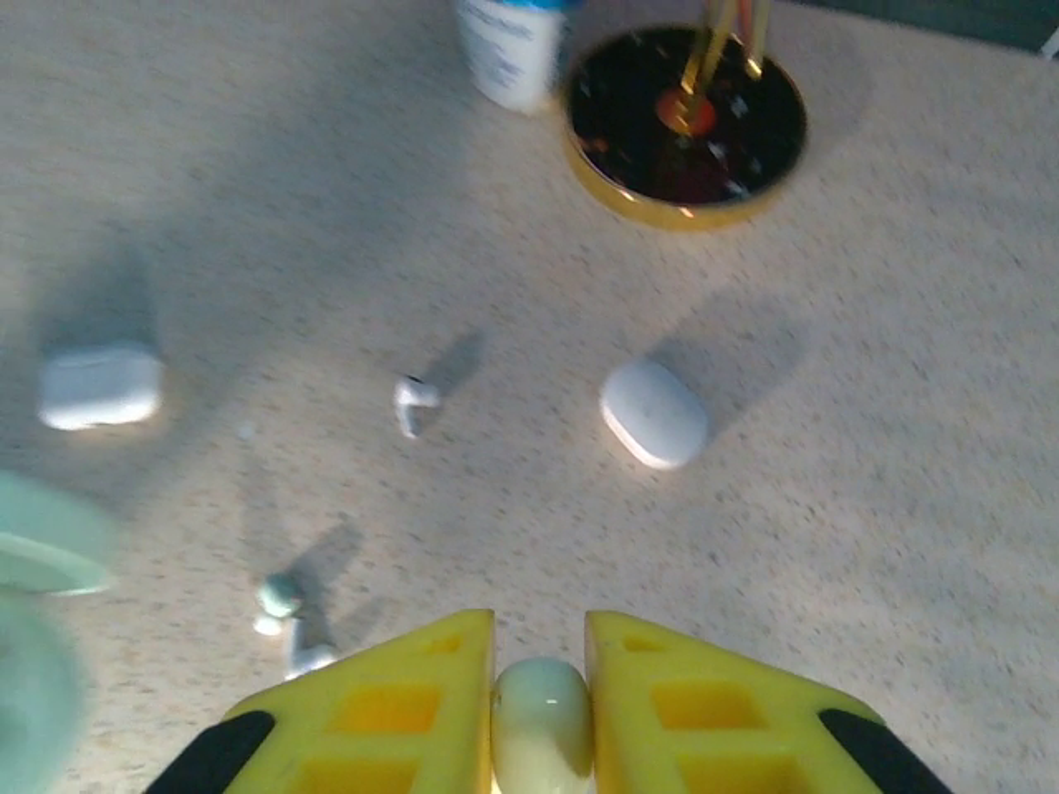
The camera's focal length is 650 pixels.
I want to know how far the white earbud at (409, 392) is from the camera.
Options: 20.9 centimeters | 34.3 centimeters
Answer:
34.3 centimeters
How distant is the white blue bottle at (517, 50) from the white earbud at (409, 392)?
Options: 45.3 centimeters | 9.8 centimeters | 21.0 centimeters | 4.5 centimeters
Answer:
21.0 centimeters
